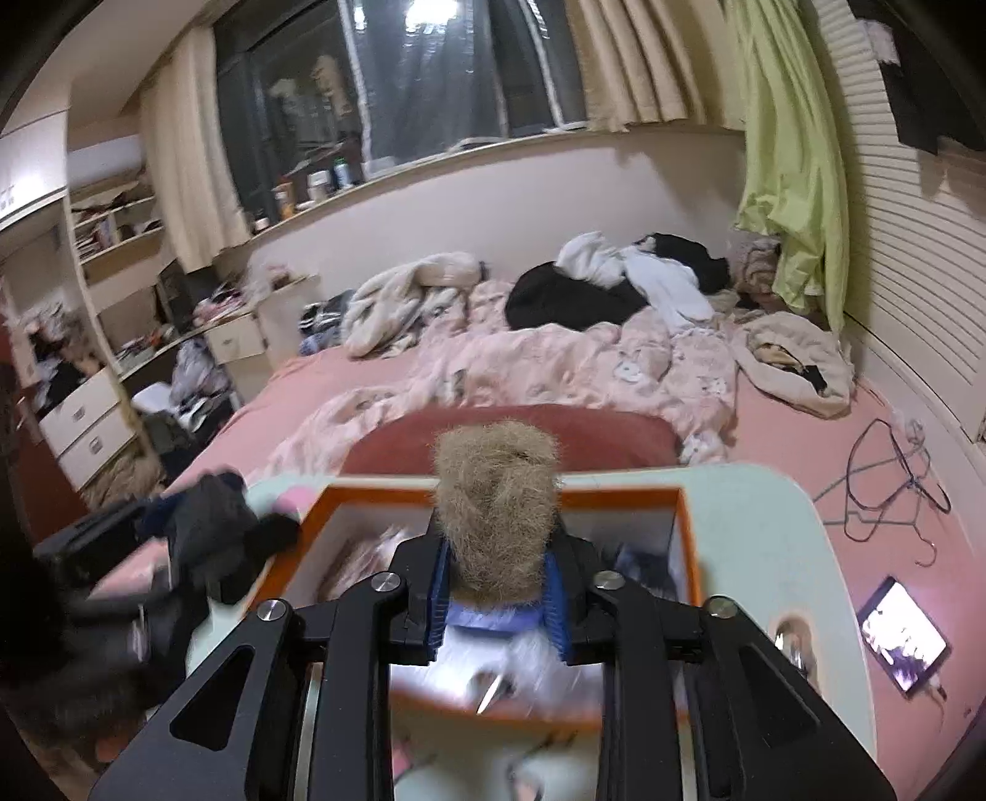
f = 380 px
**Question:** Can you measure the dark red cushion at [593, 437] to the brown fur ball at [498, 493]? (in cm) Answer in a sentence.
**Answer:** The dark red cushion at [593, 437] and the brown fur ball at [498, 493] sit about 26.3 centimeters from each other.

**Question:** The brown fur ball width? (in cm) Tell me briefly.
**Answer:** For the brown fur ball, the width is 3.2 centimeters.

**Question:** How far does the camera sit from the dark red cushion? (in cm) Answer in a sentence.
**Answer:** The distance from the camera to the dark red cushion is 34.7 centimeters.

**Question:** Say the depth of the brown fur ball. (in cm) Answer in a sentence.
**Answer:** The brown fur ball appears at a camera distance of 10.1 centimeters.

